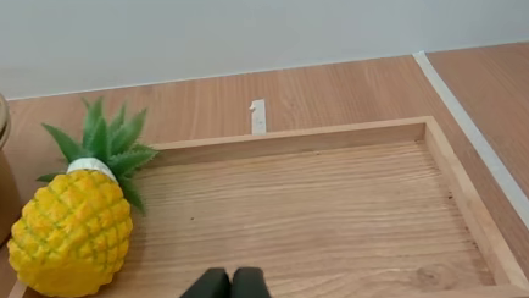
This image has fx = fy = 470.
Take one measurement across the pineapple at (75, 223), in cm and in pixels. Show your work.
Real span: about 10.5 cm
Edges: (53, 296), (107, 122)
Span in pixels = sqrt((107 - 53)^2 + (296 - 122)^2) = 182 px
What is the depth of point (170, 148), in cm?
34.3
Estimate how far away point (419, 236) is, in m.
0.272
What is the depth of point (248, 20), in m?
0.447
